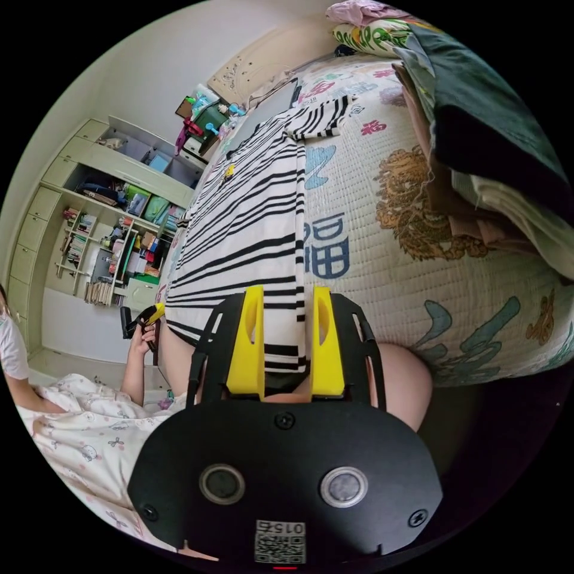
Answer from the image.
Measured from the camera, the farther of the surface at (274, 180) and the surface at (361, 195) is the surface at (274, 180).
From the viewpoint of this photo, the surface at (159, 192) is 220.1 centimetres away.
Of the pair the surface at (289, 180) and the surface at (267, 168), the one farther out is the surface at (267, 168).
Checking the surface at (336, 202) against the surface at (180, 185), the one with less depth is the surface at (336, 202).
